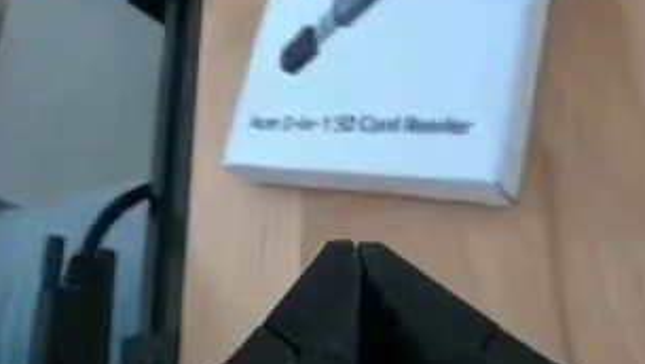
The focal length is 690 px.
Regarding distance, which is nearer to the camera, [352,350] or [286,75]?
[352,350]

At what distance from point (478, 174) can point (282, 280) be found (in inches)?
2.57

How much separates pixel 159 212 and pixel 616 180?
13.8 cm

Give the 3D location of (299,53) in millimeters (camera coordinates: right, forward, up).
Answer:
(-7, 194, 37)

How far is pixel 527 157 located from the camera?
165 mm

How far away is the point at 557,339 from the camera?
0.489ft

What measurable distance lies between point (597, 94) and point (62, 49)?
57.88 inches

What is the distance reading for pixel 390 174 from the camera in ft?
0.55

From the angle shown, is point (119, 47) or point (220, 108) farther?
point (119, 47)

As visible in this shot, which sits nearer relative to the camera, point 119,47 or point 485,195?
point 485,195

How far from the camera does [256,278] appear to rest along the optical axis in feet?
0.64

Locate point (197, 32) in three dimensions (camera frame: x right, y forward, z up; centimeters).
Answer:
(-4.6, 24.8, 5.5)

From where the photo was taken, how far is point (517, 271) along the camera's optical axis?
0.518 ft

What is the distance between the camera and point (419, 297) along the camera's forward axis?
0.08 metres

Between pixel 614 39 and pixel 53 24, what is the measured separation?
1548 millimetres

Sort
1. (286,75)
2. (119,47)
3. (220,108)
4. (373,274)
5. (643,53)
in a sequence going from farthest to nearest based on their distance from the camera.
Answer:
(119,47), (220,108), (286,75), (643,53), (373,274)

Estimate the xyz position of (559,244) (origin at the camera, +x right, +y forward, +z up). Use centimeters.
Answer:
(5.2, 15.5, -1.4)

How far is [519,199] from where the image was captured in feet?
0.53

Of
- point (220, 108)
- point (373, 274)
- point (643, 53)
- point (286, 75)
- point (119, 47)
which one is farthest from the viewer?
point (119, 47)

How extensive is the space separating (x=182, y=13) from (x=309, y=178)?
0.11 m

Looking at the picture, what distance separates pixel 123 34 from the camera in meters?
1.37

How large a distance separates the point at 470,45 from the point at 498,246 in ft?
0.16

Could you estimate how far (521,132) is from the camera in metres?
0.16
